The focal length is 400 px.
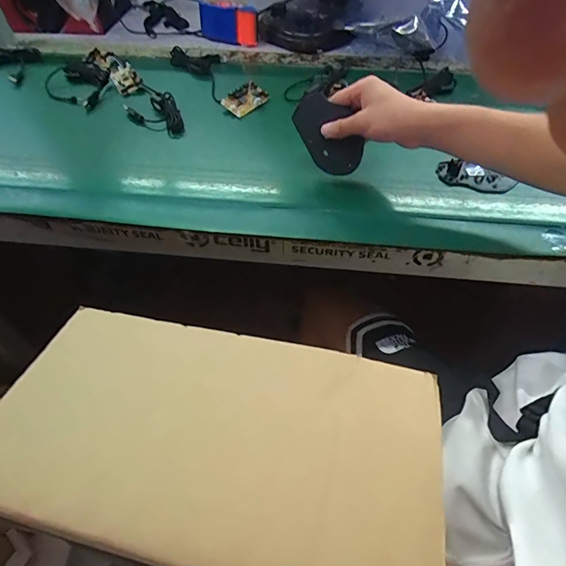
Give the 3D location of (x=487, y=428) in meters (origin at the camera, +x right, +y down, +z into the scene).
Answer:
(0.228, 0.163, 0.447)

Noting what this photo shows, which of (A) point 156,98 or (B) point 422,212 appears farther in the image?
(A) point 156,98

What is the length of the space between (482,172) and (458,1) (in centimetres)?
39.8

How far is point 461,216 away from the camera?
1.665 ft

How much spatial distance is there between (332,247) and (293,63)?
0.49 meters

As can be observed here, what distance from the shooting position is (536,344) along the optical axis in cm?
54.6

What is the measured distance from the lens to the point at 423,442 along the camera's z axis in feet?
0.95

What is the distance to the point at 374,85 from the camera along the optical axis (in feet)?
1.58

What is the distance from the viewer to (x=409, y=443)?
0.29 m

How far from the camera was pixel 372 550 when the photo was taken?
0.24m

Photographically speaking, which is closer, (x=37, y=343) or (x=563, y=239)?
(x=563, y=239)

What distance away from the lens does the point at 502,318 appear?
58.0cm

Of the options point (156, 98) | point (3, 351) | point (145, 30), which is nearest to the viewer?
point (156, 98)

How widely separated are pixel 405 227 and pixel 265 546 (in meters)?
0.38

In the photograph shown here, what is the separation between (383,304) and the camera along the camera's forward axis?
2.508 feet

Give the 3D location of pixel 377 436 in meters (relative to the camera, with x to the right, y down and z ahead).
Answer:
(0.070, 0.113, 0.294)

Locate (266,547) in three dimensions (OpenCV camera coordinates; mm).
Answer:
(-10, 161, 243)

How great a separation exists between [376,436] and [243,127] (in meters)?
0.52

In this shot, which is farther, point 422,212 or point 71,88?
point 71,88

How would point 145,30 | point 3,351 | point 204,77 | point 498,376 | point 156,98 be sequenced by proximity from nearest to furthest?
point 498,376 → point 156,98 → point 204,77 → point 145,30 → point 3,351

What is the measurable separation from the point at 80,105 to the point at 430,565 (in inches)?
30.95

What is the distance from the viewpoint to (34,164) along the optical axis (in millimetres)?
629

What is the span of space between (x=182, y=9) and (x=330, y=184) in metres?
0.74
